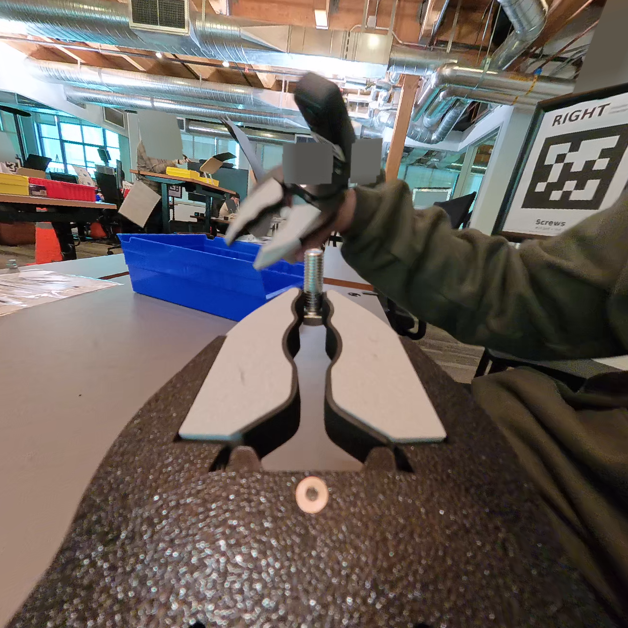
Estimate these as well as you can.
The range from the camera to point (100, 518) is 4.9 cm.
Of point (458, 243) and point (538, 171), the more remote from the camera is point (538, 171).
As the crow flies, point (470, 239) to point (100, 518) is 38.3 cm.
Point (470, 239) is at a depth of 32.4 cm.
